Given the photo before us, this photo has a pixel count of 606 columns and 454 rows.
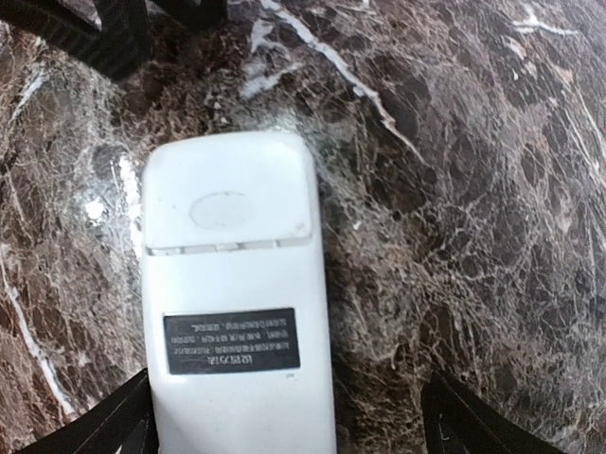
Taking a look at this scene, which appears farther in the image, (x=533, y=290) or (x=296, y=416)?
(x=533, y=290)

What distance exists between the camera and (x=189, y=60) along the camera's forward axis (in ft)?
0.393

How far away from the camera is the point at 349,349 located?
0.099 m

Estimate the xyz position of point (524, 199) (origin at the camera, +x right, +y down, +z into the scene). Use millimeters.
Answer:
(93, -12, 109)

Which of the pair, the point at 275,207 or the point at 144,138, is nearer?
the point at 275,207

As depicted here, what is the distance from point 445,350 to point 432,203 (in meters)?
0.052

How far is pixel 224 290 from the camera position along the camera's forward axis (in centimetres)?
8.5

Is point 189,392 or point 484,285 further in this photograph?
point 484,285

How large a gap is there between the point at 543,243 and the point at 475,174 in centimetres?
4.2

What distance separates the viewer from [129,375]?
3.80 inches

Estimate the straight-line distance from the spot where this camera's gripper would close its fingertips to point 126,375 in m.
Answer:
0.060

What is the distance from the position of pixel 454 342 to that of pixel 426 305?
0.058ft

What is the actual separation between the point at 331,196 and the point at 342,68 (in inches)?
2.15

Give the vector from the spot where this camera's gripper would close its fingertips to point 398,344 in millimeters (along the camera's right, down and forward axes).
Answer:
(34, -13, 6)

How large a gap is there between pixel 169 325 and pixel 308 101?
9.1 centimetres

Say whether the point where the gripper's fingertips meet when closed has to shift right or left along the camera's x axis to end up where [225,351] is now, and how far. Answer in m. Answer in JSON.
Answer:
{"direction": "left", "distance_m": 0.019}

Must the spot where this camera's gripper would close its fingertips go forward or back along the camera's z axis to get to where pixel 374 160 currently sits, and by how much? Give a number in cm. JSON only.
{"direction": "forward", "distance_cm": 1.7}

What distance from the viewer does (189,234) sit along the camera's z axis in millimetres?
88

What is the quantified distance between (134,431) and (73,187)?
94 millimetres

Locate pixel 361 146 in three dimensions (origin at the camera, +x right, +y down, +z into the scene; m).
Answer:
(0.024, -0.029, 0.112)

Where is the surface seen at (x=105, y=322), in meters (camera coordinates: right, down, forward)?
(-0.068, 0.034, 0.100)

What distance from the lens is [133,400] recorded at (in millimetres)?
73

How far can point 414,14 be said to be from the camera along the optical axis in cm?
12.6

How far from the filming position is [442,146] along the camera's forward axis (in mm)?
112

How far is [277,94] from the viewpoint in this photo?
11.6cm
